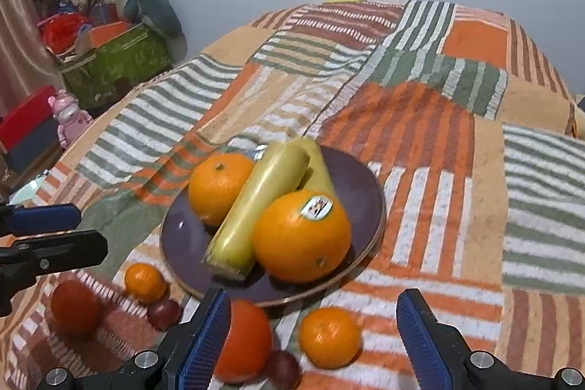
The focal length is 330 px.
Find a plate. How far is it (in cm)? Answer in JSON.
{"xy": [184, 238], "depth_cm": 26.7}
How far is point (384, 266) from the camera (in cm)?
23.1
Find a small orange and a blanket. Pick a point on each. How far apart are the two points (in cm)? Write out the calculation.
Small orange: pixel (216, 181), depth ≈ 25.1 cm
Blanket: pixel (513, 229), depth ≈ 23.5 cm
Offset across the image ≈ 24.6 cm
Depth offset = 25.1 - 23.5 = 1.6 cm
Straight-line distance = √(offset across the image² + depth offset²) = √(24.6² + 1.6²) = 24.7 cm
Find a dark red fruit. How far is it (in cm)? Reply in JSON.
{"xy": [163, 313], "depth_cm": 20.9}
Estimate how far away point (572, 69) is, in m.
0.983
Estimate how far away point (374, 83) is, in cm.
42.1
